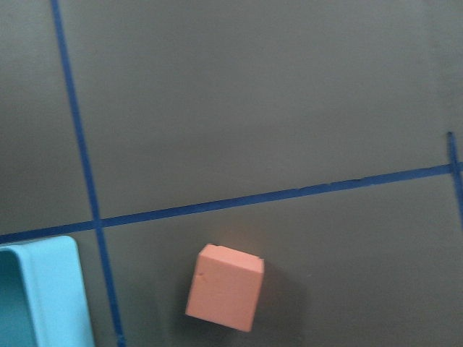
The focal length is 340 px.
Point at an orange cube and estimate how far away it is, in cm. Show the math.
Position in the image: (228, 275)
Edges: (193, 279), (258, 294)
Size in pixels = √((258 - 193)² + (294 - 279)²) = 67 px
Real size ≈ 6.4 cm
Depth = focal length × real size / size in pixels = 340 × 6.4 / 67 = 32.5 cm
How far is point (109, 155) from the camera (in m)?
0.388
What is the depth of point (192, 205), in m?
0.380
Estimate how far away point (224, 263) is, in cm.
32.1
